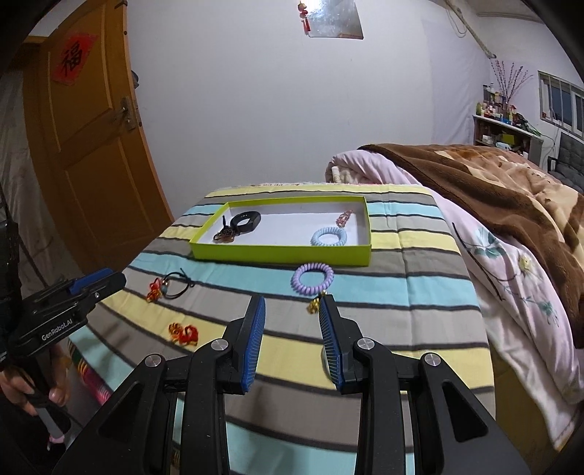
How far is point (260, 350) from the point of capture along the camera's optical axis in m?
0.210

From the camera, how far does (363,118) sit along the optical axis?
4.215 feet

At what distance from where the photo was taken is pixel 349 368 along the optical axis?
0.069 meters

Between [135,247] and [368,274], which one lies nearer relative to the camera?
[368,274]

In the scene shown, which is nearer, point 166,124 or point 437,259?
point 437,259

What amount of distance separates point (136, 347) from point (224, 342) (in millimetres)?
238

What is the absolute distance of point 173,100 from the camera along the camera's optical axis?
996 mm

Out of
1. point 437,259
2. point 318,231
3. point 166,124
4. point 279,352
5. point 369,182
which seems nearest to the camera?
point 279,352

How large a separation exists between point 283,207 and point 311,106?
43.49 inches

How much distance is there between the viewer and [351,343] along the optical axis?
0.264ft

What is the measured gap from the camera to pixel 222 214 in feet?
1.425

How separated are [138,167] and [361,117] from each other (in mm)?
1380

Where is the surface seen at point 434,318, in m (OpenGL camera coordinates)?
(0.156, -0.079, -0.197)

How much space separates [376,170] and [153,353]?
2.287ft

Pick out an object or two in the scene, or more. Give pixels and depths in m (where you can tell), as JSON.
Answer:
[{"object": "beaded bracelet", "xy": [226, 235]}, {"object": "pink chain", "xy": [345, 218]}, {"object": "black band", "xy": [246, 220]}, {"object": "lilac coiled hair tie", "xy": [312, 279]}, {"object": "shallow green cardboard box", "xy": [277, 251], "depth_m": 0.301}, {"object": "pale blue coiled hair tie", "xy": [329, 236]}]

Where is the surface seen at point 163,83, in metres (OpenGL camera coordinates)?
(-0.752, 0.964, -0.912)

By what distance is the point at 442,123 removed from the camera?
137.0 cm

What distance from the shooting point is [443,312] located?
200mm
